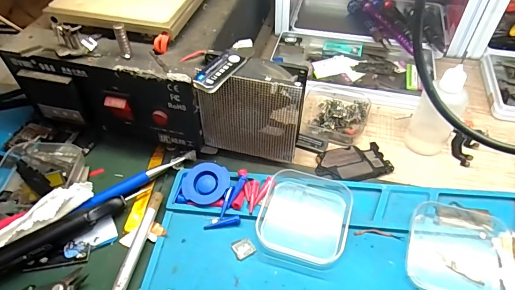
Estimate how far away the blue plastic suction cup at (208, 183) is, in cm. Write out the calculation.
Opposite edges: (181, 183), (230, 183)
Real size ≈ 3.9 cm
Size in pixels = 230 − 181 = 49 px
Focal length ≈ 360 px
Depth = focal length × real size ÷ size in pixels = 360 × 3.9 ÷ 49 = 28.7 cm
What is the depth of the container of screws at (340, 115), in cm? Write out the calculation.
Opposite edges: (303, 107), (367, 122)
Real size ≈ 6.3 cm
Size in pixels = √((367 − 303)² + (122 − 107)²) = 66 px
Depth = focal length × real size ÷ size in pixels = 360 × 6.3 ÷ 66 = 34.4 cm
